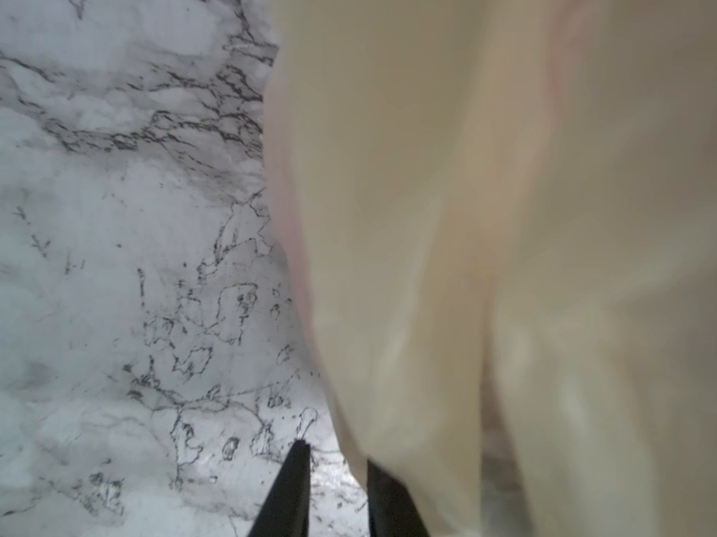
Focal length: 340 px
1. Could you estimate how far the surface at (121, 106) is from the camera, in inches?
4.9 in, roughly.
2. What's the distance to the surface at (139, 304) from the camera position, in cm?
Depth: 12.7 cm.
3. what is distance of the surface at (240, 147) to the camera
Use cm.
Close to 13.2 cm.
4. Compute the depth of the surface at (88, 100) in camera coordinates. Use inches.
Its depth is about 4.8 in.
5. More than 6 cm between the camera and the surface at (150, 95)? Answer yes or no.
yes
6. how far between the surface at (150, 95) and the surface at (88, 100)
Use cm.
2.3 cm or so.
